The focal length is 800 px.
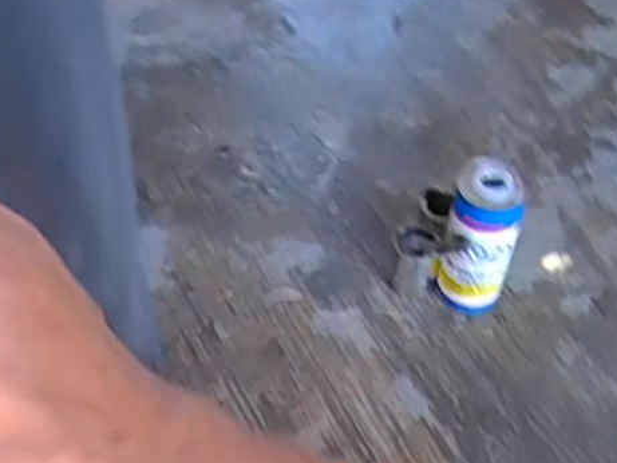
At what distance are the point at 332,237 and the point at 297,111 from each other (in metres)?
0.271

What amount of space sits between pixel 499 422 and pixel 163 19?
924 mm

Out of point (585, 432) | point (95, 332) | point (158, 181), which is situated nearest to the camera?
point (95, 332)

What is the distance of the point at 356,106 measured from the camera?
131.2 cm

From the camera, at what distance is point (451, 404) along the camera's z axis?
0.949 m

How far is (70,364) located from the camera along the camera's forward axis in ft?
0.727

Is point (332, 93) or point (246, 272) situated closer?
point (246, 272)

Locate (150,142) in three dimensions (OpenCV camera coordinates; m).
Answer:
(-0.238, -0.134, 1.224)

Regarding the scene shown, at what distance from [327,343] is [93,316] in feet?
2.574

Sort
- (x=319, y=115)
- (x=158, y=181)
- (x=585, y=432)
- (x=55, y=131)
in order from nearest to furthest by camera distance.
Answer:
(x=55, y=131)
(x=585, y=432)
(x=158, y=181)
(x=319, y=115)

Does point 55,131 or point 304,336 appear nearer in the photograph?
point 55,131

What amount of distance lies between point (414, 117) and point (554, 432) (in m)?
0.568

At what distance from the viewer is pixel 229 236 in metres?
1.123

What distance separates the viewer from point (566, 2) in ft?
4.958

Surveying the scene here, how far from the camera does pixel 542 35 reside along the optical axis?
1.437m

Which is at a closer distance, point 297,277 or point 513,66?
point 297,277

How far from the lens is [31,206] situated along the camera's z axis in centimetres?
42.0

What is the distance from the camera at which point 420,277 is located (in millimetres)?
1053

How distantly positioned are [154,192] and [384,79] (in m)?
0.448

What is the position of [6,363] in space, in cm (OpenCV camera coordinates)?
(-7.6, 3.3, 20.7)

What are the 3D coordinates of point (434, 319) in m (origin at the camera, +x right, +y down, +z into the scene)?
(0.162, 0.113, 1.028)

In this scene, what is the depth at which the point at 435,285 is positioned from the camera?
1049 millimetres

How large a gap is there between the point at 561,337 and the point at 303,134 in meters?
0.507
